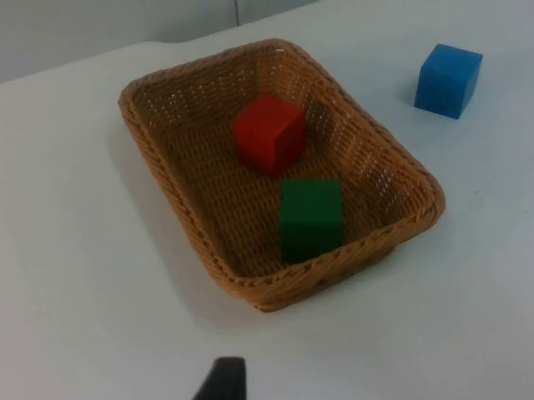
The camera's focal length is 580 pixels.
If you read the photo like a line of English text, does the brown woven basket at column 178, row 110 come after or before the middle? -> before
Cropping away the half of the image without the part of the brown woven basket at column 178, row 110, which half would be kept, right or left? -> left
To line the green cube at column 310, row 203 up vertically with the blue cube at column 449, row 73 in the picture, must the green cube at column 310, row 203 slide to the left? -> no
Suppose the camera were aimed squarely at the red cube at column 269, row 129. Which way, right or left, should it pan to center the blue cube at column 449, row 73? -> right
